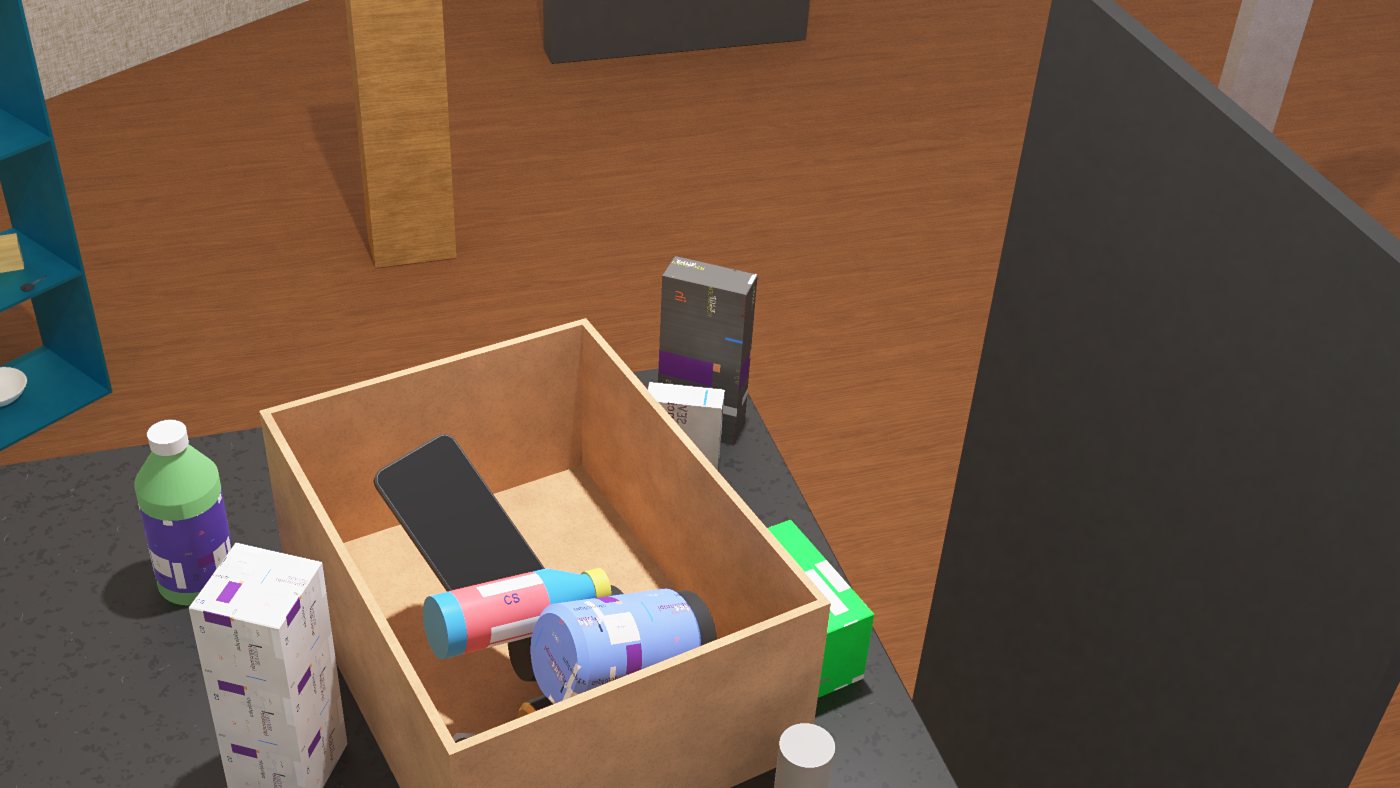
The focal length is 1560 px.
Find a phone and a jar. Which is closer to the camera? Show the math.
Phone: at (453, 516), depth ≈ 123.6 cm
Jar: at (614, 638), depth ≈ 111.2 cm
Comparison: 111.2 < 123.6
Answer: jar
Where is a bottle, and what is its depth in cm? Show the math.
Position in the image: (181, 513)
Edge pixels: (142, 520), (223, 502)
Size in the image = √((223 − 142)² + (520 − 502)²) = 83 px
True size ≈ 6.6 cm
Depth = focal length × true size ÷ size in the image = 1560 × 6.6 ÷ 83 = 124.0 cm
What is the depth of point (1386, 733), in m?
2.324
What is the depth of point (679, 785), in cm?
117.9
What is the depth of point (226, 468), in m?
1.482
